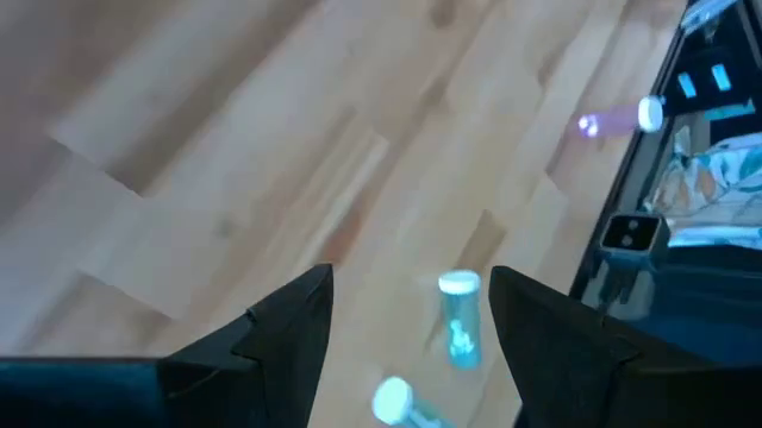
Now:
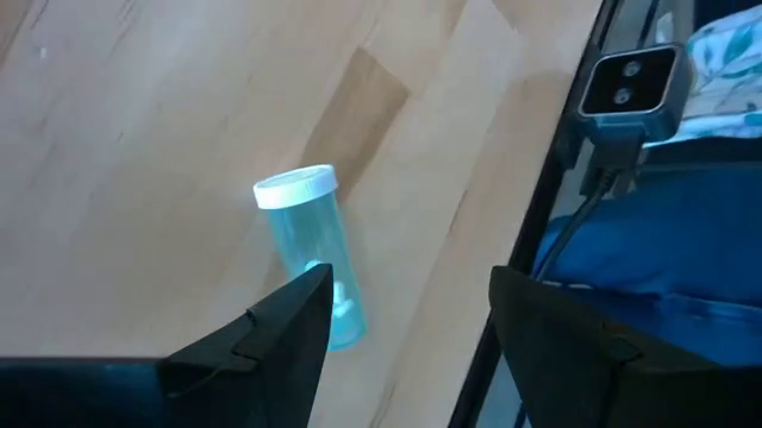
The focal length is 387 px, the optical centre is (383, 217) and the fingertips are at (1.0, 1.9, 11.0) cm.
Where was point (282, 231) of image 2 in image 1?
[446, 304]
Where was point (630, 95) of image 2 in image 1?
[631, 241]
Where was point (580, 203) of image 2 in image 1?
[598, 302]
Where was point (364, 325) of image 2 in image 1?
[481, 357]
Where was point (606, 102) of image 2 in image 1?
[617, 242]
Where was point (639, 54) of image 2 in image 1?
[637, 216]
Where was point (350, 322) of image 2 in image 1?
[474, 355]
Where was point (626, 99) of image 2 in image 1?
[629, 243]
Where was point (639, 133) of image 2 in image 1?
[637, 265]
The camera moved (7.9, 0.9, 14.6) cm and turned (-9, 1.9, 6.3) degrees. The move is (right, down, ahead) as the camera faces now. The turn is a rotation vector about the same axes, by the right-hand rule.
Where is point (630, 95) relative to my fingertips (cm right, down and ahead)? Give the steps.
Same point in image 1: (631, 241)
Lens distortion: small
Corrected for the turn = (631, 241) rotated by (9, -1.9, -6.3) degrees = (613, 154)
Disparity in y = 154 - 95 = 59 px
Pixels from centre = 154 - 217 = -63 px
Depth = (focal length · move down - pixels from centre · move ahead) / disparity = (387 · 0.9 - (-63) · 14.6) / 59 = (348.3 - (-919.8)) / 59 = 1268.1 / 59 = 21.5 cm
Right of the camera ≈ 13.9 cm
Down from the camera ≈ -6.8 cm
Offset = (right, down, depth) - fingertips = (13.9, -6.8, 21.5) - (1.0, 1.9, 11.0) = (12.9, -8.7, 10.5) cm
Between the fingers? no
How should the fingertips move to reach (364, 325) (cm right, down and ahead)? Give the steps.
Same point in image 1: (481, 357)
Lens distortion: small
Corrected for the turn = (481, 357) rotated by (9, -1.9, -6.3) degrees = (475, 281)
Disparity in x = 475 - 364 = 111 px
Pixels from centre = 475 - 383 = 92 px
Depth = (focal length · move right - pixels from centre · move ahead) / disparity = (387 · 7.9 - 92 · 14.6) / 111 = (3057.3 - 1343.2) / 111 = 1714.1 / 111 = 15.4 cm
Right of the camera = (x - centre x) · depth / focal length = (364 - 383) · 15.4 / 387 = -0.8 cm
Down from the camera = (y - centre y) · depth / focal length = (325 - 217) · 15.4 / 387 = 4.3 cm
Offset = (right, down, depth) - fingertips = (-0.8, 4.3, 15.4) - (1.0, 1.9, 11.0) = (-1.8, 2.4, 4.4) cm
Between the fingers? no
